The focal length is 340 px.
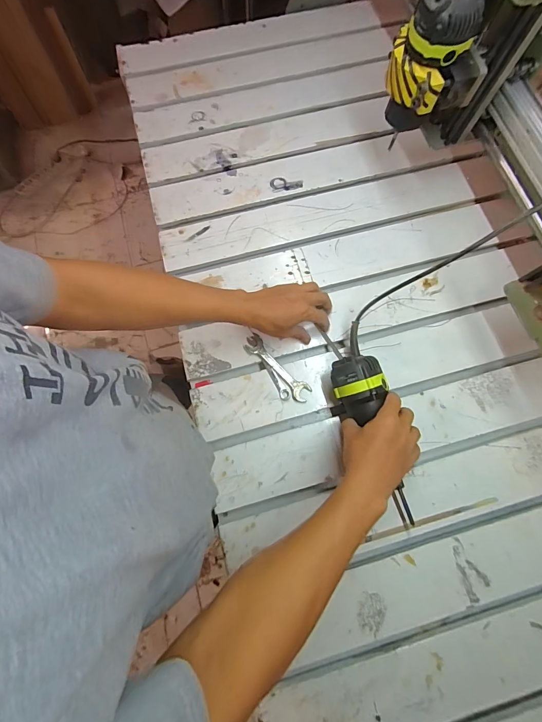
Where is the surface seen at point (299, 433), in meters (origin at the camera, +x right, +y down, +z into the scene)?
(0.045, 0.110, 0.569)

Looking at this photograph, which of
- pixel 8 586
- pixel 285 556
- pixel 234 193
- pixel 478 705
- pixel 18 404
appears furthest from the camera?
pixel 234 193

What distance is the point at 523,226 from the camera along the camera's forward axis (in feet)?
2.029

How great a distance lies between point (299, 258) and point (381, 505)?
41.9cm

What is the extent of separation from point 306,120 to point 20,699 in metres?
0.859

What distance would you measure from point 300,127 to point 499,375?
61.7 cm

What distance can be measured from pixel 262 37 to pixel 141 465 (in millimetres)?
942

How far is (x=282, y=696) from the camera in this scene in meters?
0.508

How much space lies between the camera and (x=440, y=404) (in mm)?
575

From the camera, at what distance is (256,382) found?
579 millimetres

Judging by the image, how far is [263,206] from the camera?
2.113 ft

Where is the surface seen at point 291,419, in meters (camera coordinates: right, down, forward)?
(0.035, 0.093, 0.597)

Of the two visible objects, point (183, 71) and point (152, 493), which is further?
point (183, 71)

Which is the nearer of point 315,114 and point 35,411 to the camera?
point 35,411

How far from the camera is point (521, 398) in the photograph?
57.8 cm

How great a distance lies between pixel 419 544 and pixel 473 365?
293 mm

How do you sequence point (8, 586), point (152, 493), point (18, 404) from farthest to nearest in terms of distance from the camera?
1. point (152, 493)
2. point (18, 404)
3. point (8, 586)

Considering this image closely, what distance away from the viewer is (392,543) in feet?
1.761

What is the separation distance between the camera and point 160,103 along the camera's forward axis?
682mm

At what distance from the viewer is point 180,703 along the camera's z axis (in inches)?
10.15

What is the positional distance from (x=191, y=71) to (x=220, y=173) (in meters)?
0.276

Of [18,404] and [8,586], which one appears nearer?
[8,586]

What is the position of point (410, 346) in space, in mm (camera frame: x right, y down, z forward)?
(242, -31, 600)
